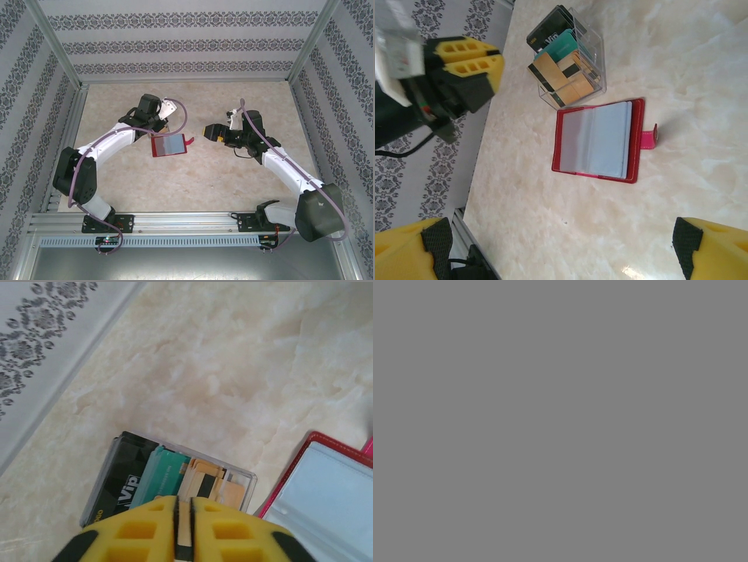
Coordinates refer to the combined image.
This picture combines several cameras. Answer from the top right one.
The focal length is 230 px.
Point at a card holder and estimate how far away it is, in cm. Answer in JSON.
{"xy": [600, 140], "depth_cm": 31.1}
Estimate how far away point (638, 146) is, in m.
0.27
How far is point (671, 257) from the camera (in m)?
0.22
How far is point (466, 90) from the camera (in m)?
0.22
